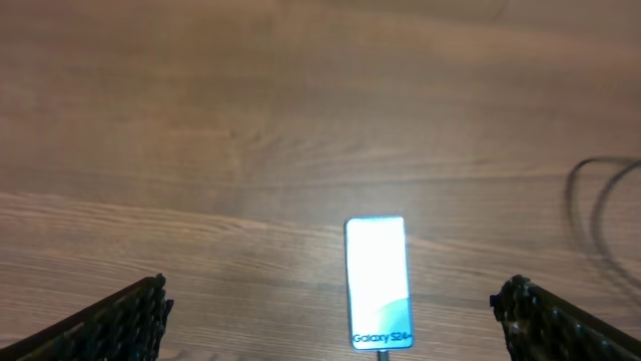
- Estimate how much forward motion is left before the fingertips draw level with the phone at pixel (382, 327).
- 204 mm
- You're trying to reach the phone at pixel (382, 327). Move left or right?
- right
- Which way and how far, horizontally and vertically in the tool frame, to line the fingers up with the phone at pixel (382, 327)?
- right: 73 mm and down: 258 mm
